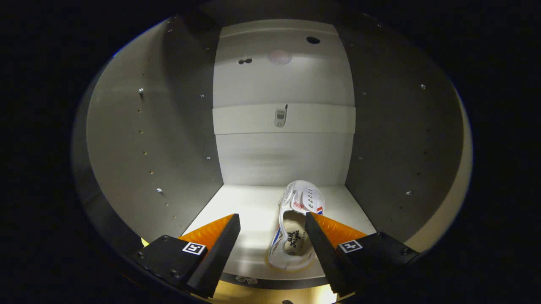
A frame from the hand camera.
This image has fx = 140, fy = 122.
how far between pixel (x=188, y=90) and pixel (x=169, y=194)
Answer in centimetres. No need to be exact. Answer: I'd say 22 cm.
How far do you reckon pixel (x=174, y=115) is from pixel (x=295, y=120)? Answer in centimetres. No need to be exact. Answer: Straight line: 25 cm.
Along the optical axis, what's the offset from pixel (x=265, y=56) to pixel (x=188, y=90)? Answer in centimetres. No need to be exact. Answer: Estimated -5 cm.
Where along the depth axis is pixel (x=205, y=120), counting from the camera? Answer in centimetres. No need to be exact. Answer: That's 28 cm.
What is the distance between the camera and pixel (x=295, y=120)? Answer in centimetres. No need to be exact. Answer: I'd say 31 cm.
